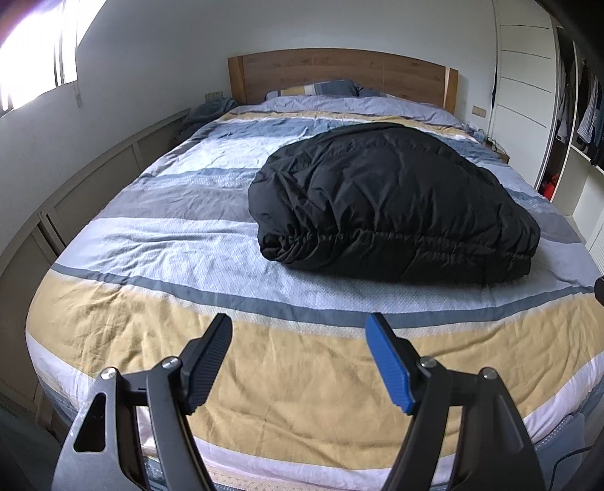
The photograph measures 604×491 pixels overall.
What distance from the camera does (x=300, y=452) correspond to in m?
0.169

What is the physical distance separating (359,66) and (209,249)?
1.789m

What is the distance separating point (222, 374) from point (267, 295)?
122 millimetres

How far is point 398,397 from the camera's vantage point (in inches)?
2.67

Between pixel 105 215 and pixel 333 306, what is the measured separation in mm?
662

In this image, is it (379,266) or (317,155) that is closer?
(379,266)

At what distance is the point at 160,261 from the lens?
0.363 metres

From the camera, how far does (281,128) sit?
93.7 centimetres

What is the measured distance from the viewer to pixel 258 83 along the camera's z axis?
4.771ft

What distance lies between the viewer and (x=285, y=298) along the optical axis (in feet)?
1.021

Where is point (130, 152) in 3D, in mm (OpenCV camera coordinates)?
(-1097, -660, 1101)

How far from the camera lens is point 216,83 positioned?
1.477 metres

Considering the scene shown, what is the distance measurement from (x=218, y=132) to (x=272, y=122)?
11.11 inches

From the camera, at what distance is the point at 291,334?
0.887 ft

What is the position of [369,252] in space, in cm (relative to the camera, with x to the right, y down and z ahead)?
(8.4, -0.2, 27.2)

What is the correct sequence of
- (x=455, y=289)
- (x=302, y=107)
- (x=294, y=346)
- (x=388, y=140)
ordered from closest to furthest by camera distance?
(x=294, y=346) < (x=455, y=289) < (x=388, y=140) < (x=302, y=107)

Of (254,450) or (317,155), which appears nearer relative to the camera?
(254,450)

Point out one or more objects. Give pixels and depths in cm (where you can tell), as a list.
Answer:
- big black puffy jacket [389,199]: 26.2 cm
- wooden headboard [339,71]: 134.1 cm
- low panelled wall [94,181]
- striped bedspread [188,241]: 39.5 cm
